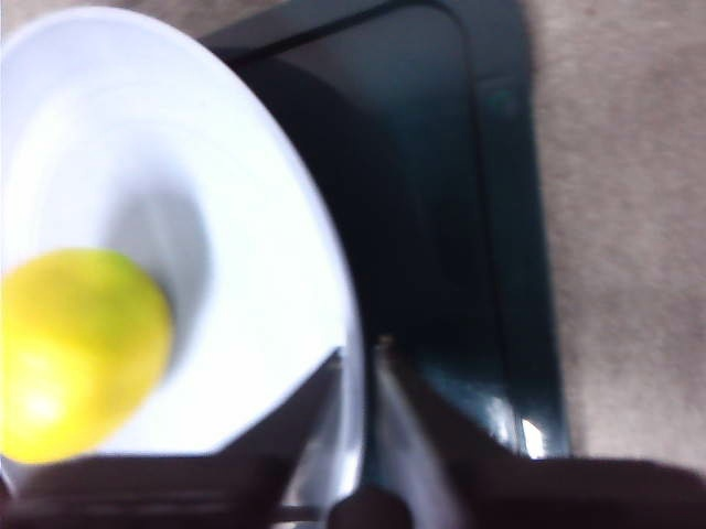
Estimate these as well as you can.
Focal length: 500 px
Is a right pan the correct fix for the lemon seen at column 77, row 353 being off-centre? no
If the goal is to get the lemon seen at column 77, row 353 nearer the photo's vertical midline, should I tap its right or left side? left
